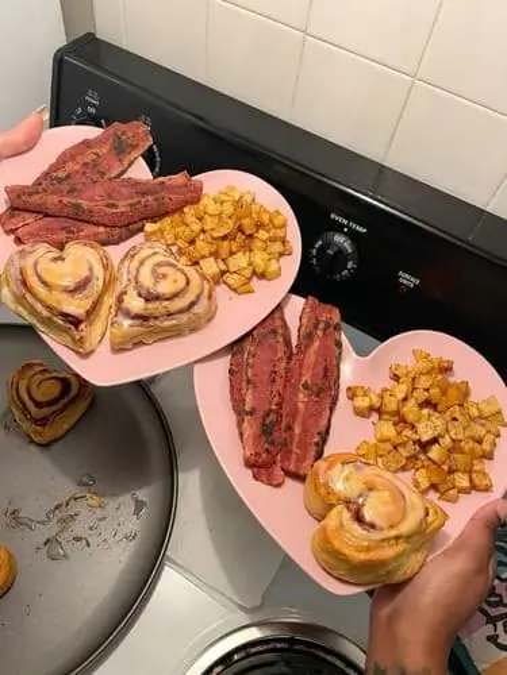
- The white tile @ (349,99) to the crispy bacon @ (110,199), how far in inches? Reply in plain English.
- 9 inches or so.
- How much is the width of the white tile @ (349,99) in inches? Reply in plain English.
- Approximately 4 inches.
- Grasp planning: width of the knob dial @ (334,255) in inches? Reply in plain English.
- Something like 2 inches.
- Estimate the glazed pastry @ (368,521)'s real width, not how big it looks in the image. (in inches) Reply in plain English.
- Roughly 4 inches.
